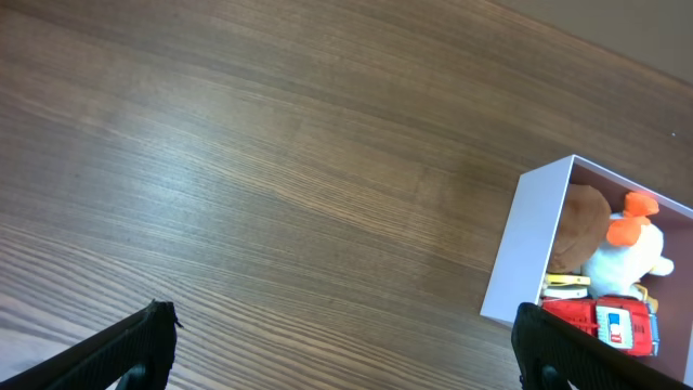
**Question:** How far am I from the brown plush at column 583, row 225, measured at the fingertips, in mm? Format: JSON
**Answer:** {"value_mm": 364}

